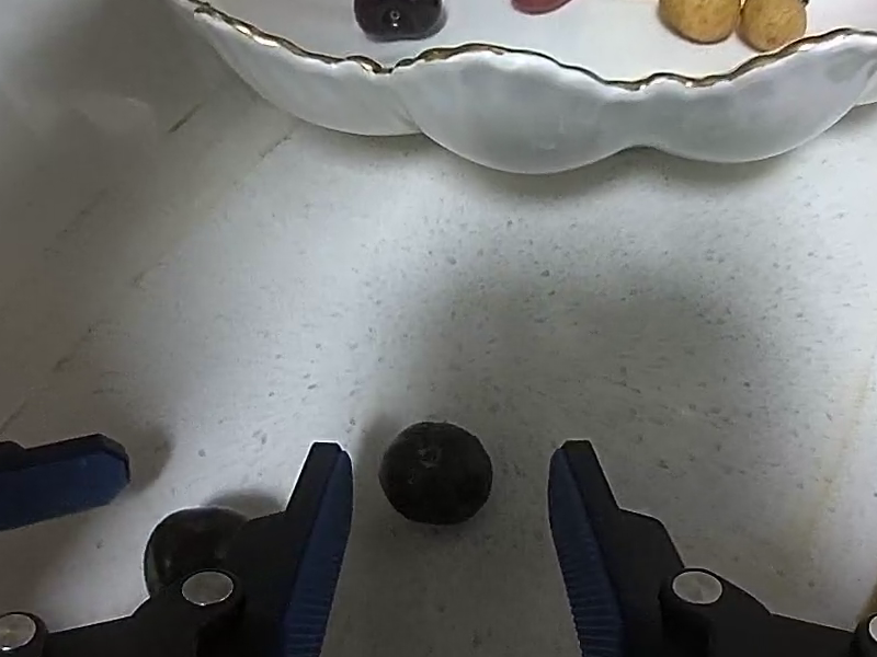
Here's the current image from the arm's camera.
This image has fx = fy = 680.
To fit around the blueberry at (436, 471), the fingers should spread 2 centimetres.
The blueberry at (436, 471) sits 13 centimetres from the camera.
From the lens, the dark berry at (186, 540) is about 12 centimetres away.
